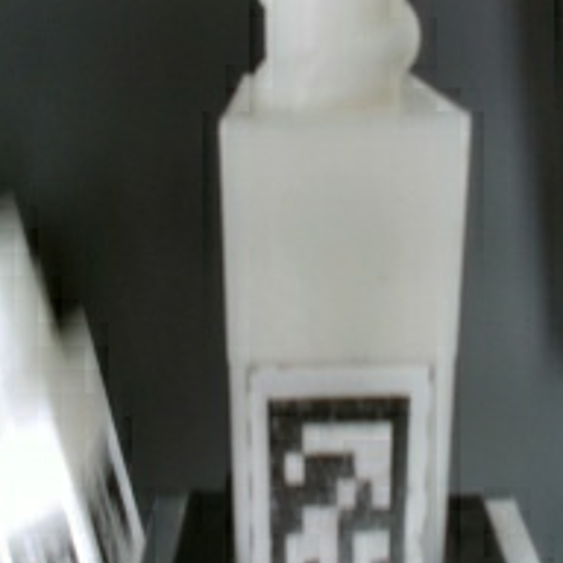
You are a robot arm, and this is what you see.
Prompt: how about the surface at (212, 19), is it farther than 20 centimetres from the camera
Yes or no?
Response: no

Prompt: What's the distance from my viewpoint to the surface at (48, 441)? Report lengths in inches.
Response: Somewhere near 5 inches.

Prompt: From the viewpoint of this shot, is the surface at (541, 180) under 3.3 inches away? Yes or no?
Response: no

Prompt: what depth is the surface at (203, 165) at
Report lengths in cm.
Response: Maybe 16 centimetres.

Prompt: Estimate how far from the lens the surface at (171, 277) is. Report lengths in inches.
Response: Around 6 inches.

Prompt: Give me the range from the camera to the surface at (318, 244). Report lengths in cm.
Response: The camera is 6 centimetres from the surface at (318, 244).

